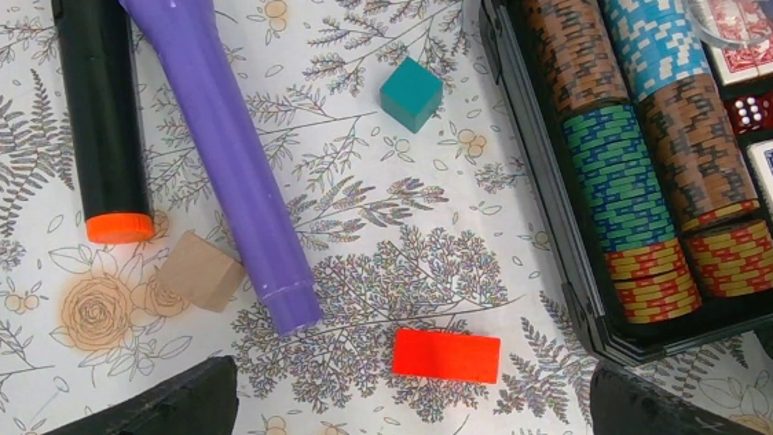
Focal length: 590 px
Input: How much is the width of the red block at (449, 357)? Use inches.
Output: 1.0
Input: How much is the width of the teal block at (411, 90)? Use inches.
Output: 1.2
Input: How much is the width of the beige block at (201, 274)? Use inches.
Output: 1.5
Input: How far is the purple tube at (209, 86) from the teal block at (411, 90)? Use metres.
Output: 0.106
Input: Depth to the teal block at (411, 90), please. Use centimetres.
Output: 31.6
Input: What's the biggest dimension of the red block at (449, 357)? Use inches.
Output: 2.2
